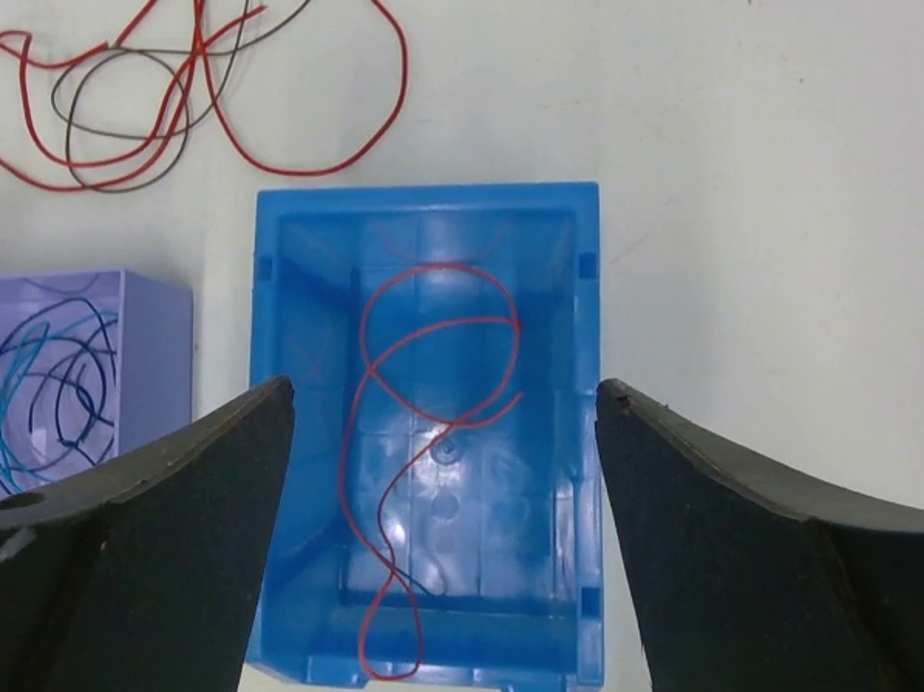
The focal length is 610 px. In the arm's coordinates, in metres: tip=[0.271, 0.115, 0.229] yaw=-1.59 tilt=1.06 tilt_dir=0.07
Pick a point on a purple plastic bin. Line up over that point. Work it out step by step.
Purple plastic bin: at (57, 391)
Going straight down, the gripper lands at: (501, 410)
Gap right in the picture ≈ -0.285 m
Gap up in the picture ≈ 0.013 m
Picture right, in the arm's axes = (cos(yaw), sin(yaw)) = (cos(-1.59), sin(-1.59)) = (-0.019, -1.000)
Picture up, in the arm's axes = (-sin(yaw), cos(yaw)) = (1.000, -0.019)
Move = gap right × picture right + gap up × picture up = -0.285 × (-0.019, -1.000) + 0.013 × (1.000, -0.019) = (0.018, 0.285) m
Goal = tip + move = (0.271, 0.115) + (0.018, 0.285) = (0.289, 0.400) m
Distance to move = √(0.018² + 0.285²) = 0.286 m
Lined up before the move (within 0.02 m)? 0.286 ≥ 0.02, so no
